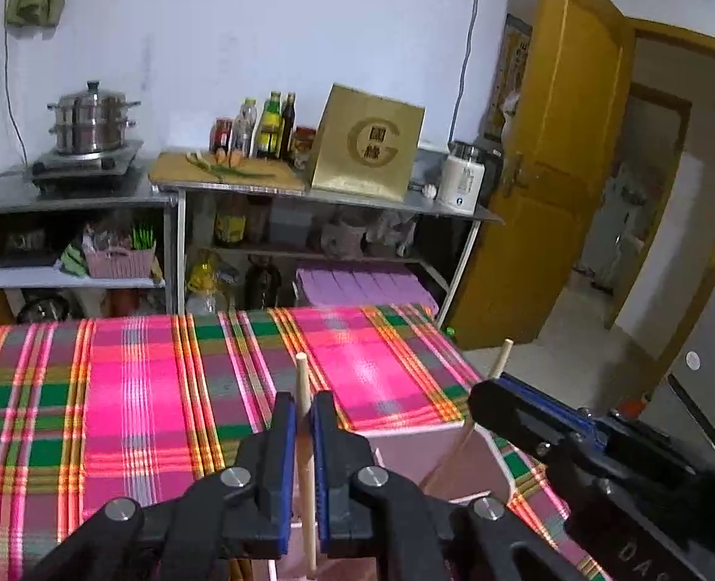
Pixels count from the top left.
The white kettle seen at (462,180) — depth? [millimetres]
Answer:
It's roughly 1203 millimetres from the lens.
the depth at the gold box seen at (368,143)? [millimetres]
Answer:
1024 millimetres, roughly.
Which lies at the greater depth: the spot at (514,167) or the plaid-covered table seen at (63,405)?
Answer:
I'd go with the spot at (514,167).
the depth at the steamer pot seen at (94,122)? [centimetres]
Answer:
About 79.9 centimetres from the camera.
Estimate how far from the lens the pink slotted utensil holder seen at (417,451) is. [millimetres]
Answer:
230 millimetres.
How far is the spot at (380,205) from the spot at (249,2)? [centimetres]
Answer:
That's roughly 90.1 centimetres.
